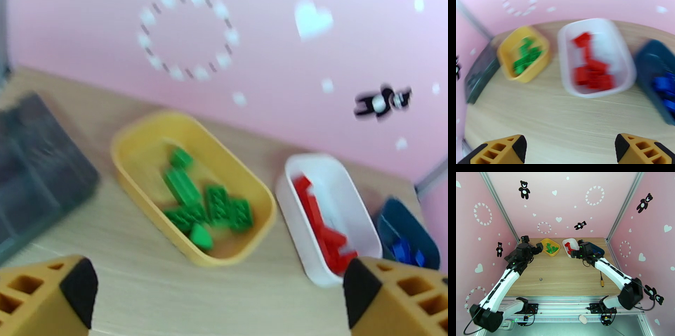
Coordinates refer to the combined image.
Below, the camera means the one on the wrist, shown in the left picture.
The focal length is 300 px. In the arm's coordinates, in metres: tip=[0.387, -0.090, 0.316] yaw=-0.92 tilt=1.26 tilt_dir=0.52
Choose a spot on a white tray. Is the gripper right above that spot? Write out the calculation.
White tray: at (300, 250)
Spot straight below the gripper: (130, 327)
Offset right in the picture ~ 0.259 m
Offset up in the picture ~ 0.141 m
Picture right, in the arm's axes = (cos(yaw), sin(yaw)) = (cos(-0.92), sin(-0.92)) = (0.606, -0.796)
Picture up, in the arm's axes = (-sin(yaw), cos(yaw)) = (0.796, 0.606)
Move = offset right * picture right + offset up * picture up = 0.259 * (0.606, -0.796) + 0.141 * (0.796, 0.606) = (0.269, -0.121) m
Goal = tip + move = (0.387, -0.090) + (0.269, -0.121) = (0.656, -0.211) m
Distance to move = sqrt(0.269**2 + (-0.121)**2) = 0.295 m
Lined up (within 0.02 m)? 0.295 >= 0.02, so no
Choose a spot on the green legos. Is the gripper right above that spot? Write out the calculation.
Green legos: at (209, 205)
Spot straight below the gripper: (130, 327)
Offset right in the picture ~ 0.096 m
Offset up in the picture ~ 0.197 m
Picture right, in the arm's axes = (cos(yaw), sin(yaw)) = (cos(-0.92), sin(-0.92)) = (0.606, -0.796)
Picture up, in the arm's axes = (-sin(yaw), cos(yaw)) = (0.796, 0.606)
Move = offset right * picture right + offset up * picture up = 0.096 * (0.606, -0.796) + 0.197 * (0.796, 0.606) = (0.215, 0.043) m
Goal = tip + move = (0.387, -0.090) + (0.215, 0.043) = (0.602, -0.047) m
Distance to move = sqrt(0.215**2 + 0.043**2) = 0.219 m
Lined up (within 0.02 m)? 0.219 >= 0.02, so no
